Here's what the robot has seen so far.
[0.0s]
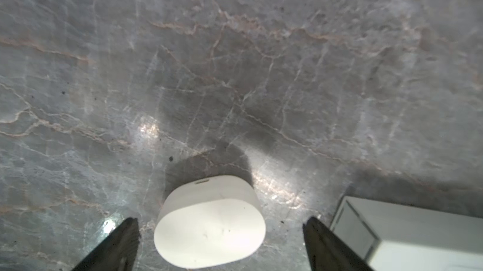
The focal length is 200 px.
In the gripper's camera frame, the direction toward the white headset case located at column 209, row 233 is down.
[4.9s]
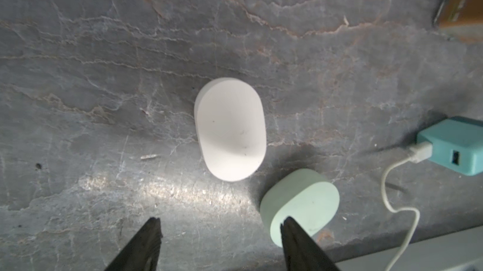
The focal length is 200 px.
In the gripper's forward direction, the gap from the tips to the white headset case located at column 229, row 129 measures 4 cm.
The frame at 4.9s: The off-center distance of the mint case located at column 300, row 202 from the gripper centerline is 6 cm to the right.
